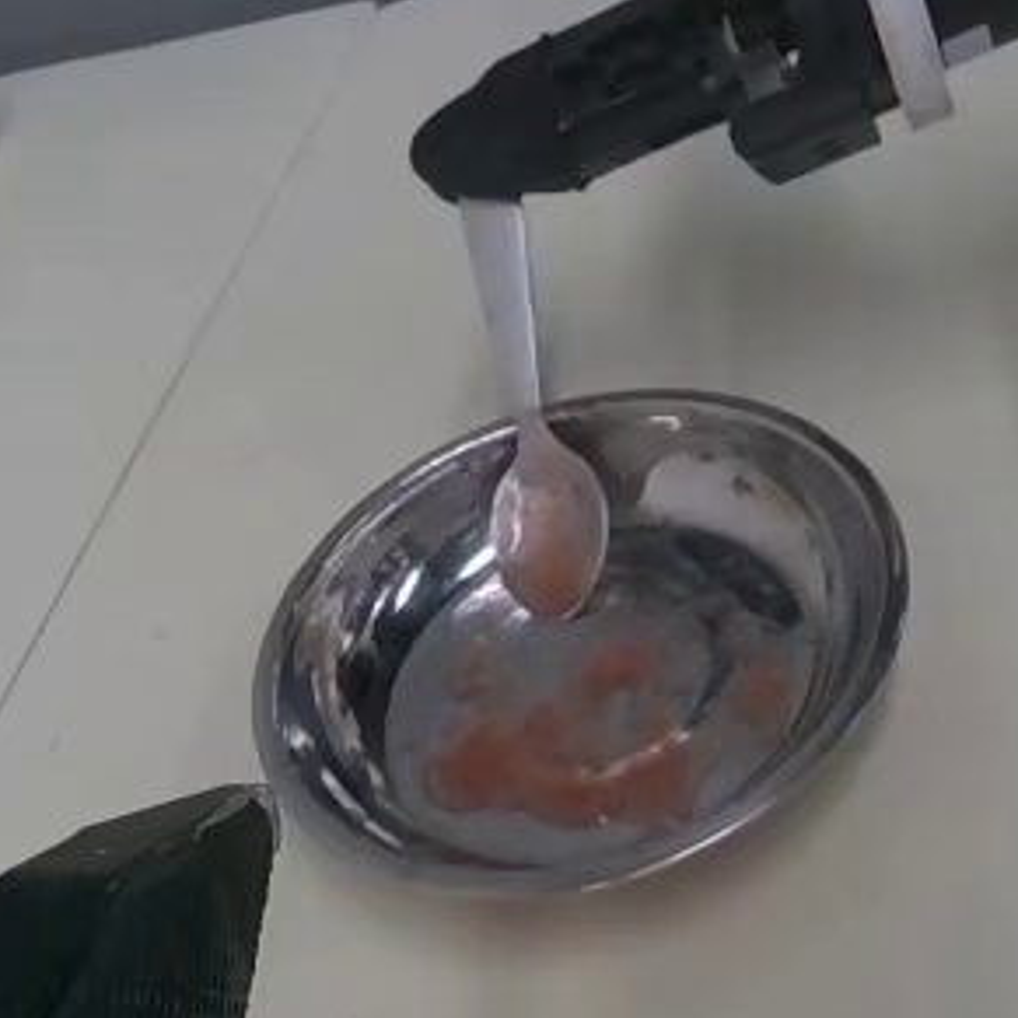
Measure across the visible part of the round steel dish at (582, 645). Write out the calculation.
Physical size ~ 13.8 cm
Endpoints: (263, 752), (900, 539)
Apparent size = sqrt((900 - 263)**2 + (752 - 539)**2) = 672 px
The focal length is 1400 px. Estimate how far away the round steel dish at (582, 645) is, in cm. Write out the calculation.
Depth = focal length * physical size / apparent size = 1400 * 13.8 / 672 = 28.8 cm
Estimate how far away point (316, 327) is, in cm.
44.9
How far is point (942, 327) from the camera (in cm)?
36.0
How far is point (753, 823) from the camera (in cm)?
25.4
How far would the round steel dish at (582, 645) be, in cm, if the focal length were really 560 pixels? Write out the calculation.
Depth = focal length * physical size / apparent size = 560 * 13.8 / 672 = 11.5 cm
